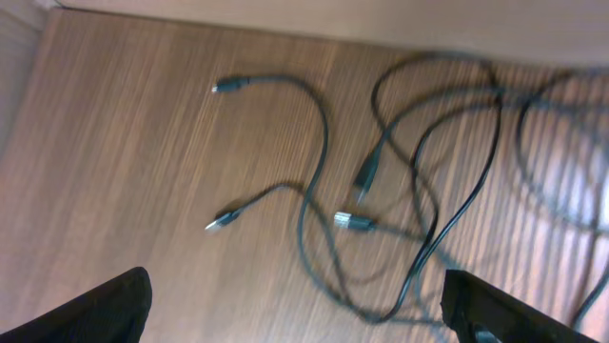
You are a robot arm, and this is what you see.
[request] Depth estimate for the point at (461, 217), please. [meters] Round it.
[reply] 0.24 meters.
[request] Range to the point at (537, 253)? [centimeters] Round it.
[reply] 23 centimeters.
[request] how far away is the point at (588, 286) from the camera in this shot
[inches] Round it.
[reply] 9 inches.
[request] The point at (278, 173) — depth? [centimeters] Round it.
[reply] 29 centimeters.
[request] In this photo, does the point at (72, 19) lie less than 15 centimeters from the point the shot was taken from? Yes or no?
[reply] No.
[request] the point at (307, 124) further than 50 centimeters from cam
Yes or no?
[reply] No.
